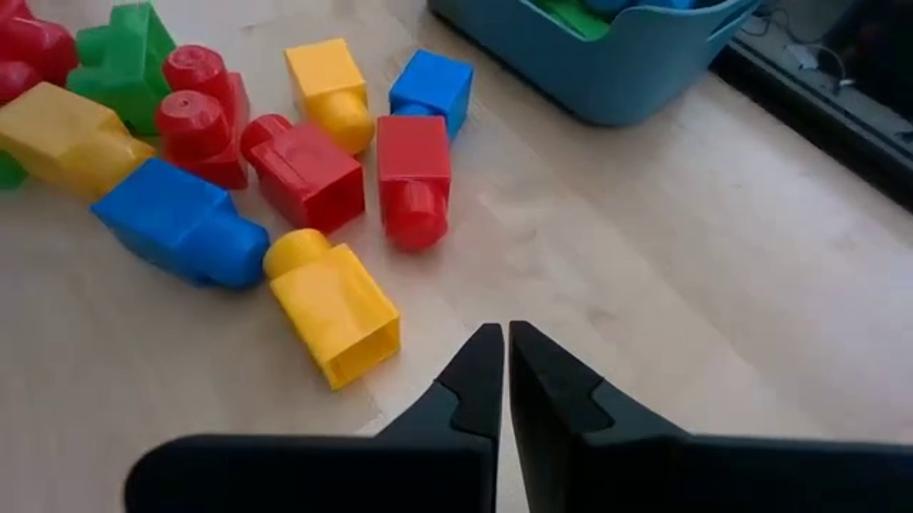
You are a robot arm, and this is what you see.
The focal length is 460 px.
Input: If a scanner read the photo column by column starting from the left, which would it reach first: the yellow single-stud brick at (328, 83) or the small green block at (124, 49)?
Output: the small green block
Input: With image rows numbered from the top starting at zero, is the row number of the yellow single-stud brick at (328, 83) larger than that of the yellow block at (344, 314)?
Output: no
Input: After turning this image a quarter turn clockwise, is the blue block at (169, 213) above or below the yellow block at (344, 314)?
Output: above
Input: Answer false or true: in the wrist camera view, the gripper is to the left of the small green block at (124, 49).
Output: false
Input: To push the blue block at (169, 213) away from the gripper, which side of it should your hand go on, right or left, as seen from the camera?
Output: right
Input: A scan reads the image's pixels row by row starting from the bottom. Which does it reach first, the yellow single-stud brick at (328, 83) or the blue block at (169, 213)?
Output: the blue block
